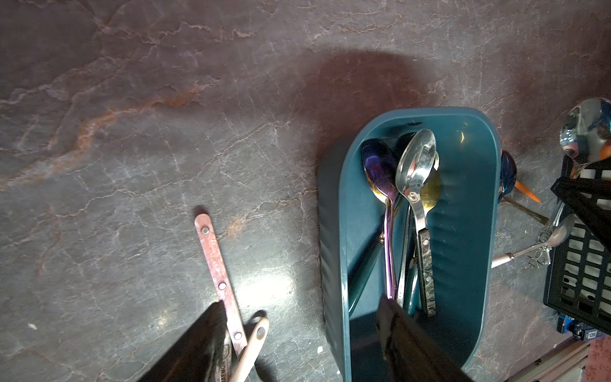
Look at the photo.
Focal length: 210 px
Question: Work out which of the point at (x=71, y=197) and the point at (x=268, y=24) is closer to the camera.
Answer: the point at (x=71, y=197)

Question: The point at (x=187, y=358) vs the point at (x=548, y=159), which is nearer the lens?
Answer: the point at (x=187, y=358)

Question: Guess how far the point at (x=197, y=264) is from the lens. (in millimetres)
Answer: 176 mm

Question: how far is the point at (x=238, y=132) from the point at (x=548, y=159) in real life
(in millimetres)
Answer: 463 mm

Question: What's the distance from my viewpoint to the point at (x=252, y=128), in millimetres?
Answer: 175 mm

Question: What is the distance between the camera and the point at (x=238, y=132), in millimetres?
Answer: 172 mm

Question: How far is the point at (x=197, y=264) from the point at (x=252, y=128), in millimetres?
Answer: 113 mm

